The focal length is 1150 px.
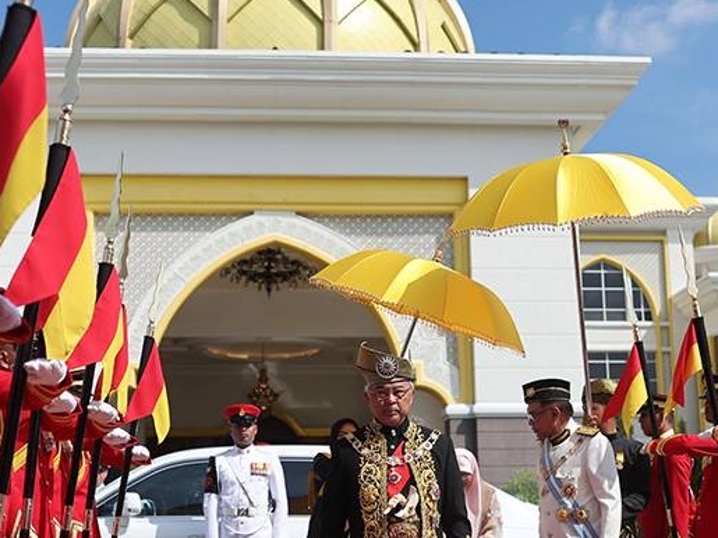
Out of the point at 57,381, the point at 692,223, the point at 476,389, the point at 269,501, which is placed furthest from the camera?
the point at 692,223

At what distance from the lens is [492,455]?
45.1ft

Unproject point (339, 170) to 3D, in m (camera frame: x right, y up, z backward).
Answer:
(-0.25, 1.24, -14.69)

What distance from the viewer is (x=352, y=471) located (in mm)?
4858

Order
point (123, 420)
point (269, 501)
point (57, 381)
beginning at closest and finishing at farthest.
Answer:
point (57, 381) → point (123, 420) → point (269, 501)

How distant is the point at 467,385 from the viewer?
46.7 ft

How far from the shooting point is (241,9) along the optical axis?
1702 centimetres

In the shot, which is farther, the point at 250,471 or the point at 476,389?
the point at 476,389

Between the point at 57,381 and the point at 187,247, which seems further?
the point at 187,247

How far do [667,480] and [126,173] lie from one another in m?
9.17

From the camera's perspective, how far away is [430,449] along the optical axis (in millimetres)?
4954

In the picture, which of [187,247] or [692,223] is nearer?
[187,247]

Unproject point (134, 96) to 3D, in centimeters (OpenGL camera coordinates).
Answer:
(-278, 213, -1426)

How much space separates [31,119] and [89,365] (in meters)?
1.75

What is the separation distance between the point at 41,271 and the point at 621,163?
10.9 ft

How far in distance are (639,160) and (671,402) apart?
2088mm

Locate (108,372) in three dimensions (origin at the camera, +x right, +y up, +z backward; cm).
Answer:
(-147, -60, -661)

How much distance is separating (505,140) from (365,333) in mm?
5118

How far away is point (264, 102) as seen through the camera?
1462 cm

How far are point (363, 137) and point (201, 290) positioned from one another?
5240mm

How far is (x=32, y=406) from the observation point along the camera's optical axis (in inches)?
151

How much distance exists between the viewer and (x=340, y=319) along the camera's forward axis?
1941cm

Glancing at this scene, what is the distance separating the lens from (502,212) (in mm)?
5795
